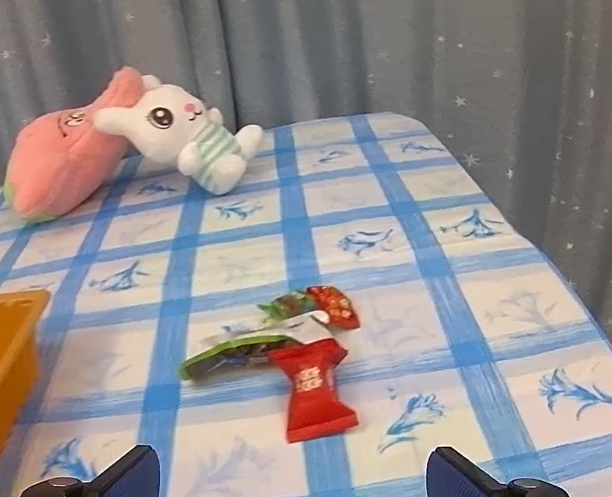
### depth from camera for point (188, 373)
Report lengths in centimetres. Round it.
That's 38 centimetres.

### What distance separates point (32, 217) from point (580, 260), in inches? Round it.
44 inches or so.

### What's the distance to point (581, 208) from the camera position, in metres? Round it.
Close to 1.10 metres.

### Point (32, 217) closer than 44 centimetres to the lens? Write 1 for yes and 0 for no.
0

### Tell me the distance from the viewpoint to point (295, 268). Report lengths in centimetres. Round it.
Estimated at 50 centimetres.

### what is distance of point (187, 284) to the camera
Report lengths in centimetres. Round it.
Roughly 50 centimetres.

